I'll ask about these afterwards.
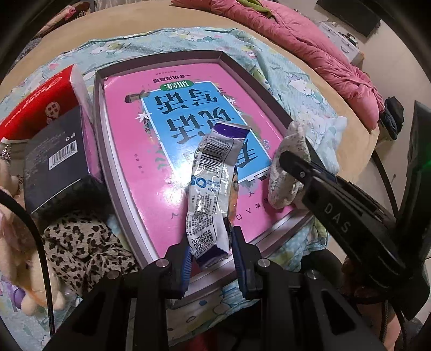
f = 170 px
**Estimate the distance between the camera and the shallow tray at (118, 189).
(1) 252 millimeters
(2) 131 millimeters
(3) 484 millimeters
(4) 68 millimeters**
2

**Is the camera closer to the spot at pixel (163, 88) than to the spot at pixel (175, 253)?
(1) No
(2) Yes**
1

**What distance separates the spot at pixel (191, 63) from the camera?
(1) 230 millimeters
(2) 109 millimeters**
1

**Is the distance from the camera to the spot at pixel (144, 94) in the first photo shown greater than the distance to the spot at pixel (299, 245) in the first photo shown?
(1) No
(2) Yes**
2

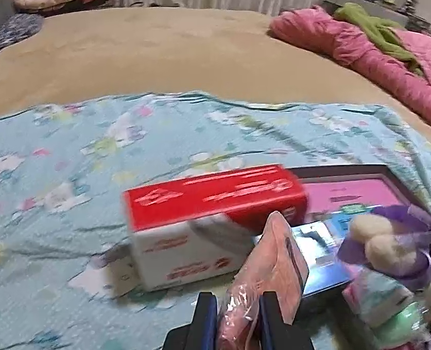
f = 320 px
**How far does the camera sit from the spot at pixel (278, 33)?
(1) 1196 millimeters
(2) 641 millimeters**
1

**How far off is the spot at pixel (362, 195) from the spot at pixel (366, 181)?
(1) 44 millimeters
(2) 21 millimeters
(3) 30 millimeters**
1

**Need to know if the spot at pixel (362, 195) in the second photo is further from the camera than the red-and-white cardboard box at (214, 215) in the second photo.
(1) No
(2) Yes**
2

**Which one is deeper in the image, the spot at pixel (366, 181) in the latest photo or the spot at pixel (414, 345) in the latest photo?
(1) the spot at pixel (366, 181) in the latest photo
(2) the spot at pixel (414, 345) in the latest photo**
1

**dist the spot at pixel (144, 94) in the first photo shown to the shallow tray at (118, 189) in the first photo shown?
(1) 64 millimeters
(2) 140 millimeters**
2

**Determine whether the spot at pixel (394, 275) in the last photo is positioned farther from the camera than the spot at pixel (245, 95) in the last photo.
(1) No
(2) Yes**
1

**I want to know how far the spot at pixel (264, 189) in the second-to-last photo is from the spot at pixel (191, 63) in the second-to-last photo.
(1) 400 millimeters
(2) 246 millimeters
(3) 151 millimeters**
2

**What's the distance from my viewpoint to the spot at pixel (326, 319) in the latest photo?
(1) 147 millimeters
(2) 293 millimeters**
2

